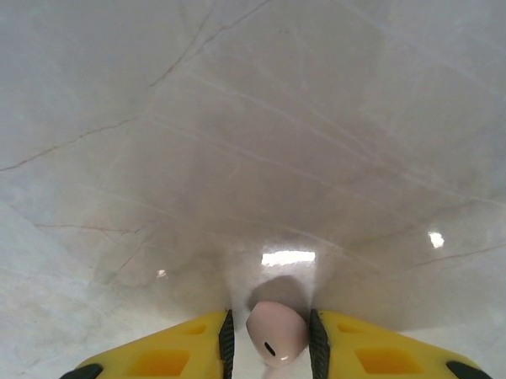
Q: What lateral correction lines the TCP up with the pink earbud at pixel (278, 330)? In cm, please.
A: right by 0.2
